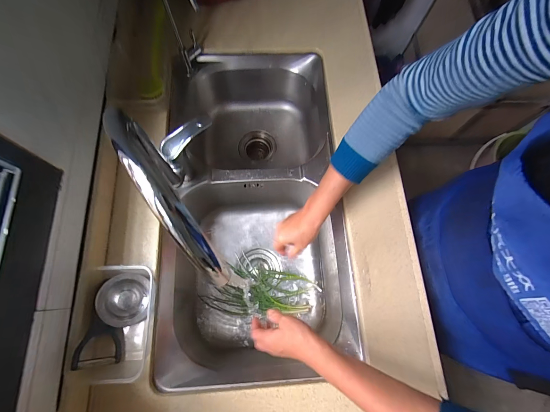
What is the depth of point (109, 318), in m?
0.411
